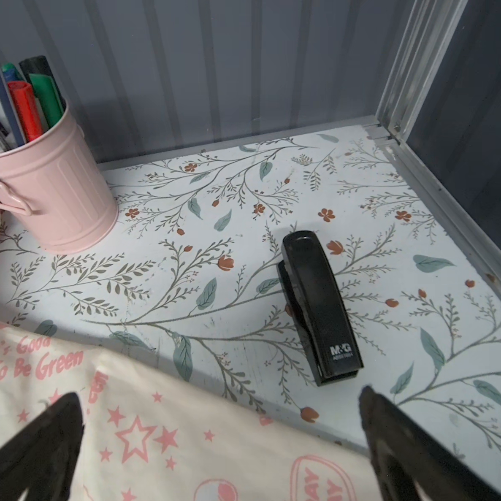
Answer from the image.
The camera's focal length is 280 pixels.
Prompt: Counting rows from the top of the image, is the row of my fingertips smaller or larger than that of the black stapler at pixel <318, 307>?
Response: larger

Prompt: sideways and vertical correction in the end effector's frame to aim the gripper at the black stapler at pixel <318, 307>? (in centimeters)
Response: right: 6.2 cm and down: 3.6 cm

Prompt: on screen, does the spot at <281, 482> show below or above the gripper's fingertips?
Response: below

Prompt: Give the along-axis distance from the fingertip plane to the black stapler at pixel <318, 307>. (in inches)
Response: roughly 4.0 in

